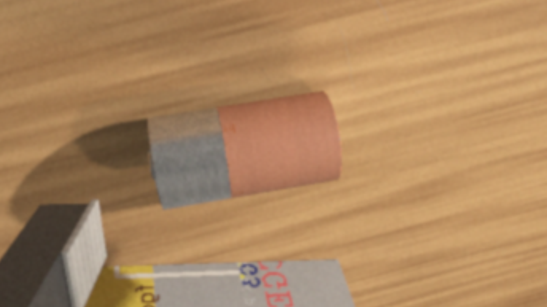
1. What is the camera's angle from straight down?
43°
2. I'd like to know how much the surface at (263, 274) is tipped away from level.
90°
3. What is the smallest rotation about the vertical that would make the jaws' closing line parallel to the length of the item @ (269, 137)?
1°
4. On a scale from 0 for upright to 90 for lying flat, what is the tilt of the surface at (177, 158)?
46°
